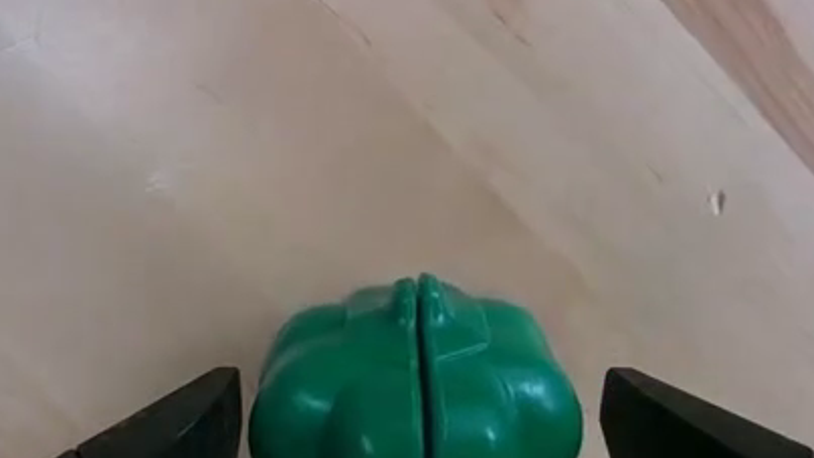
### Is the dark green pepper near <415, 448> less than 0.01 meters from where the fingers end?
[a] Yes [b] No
b

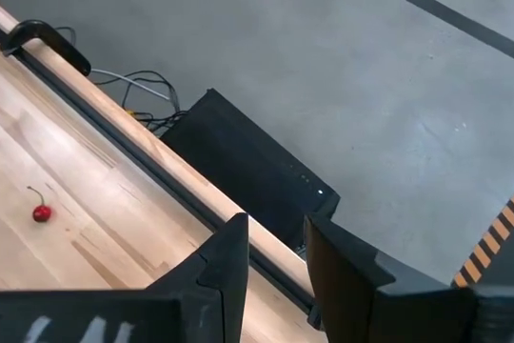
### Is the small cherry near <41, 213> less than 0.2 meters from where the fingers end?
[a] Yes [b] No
b

